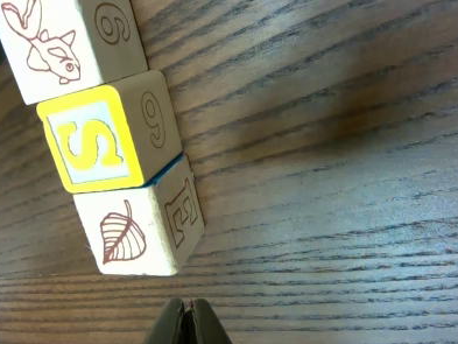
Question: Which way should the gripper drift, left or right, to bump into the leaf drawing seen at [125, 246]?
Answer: left

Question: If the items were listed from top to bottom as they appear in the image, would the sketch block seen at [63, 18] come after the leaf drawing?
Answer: no

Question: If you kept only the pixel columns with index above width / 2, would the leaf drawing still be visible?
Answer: no

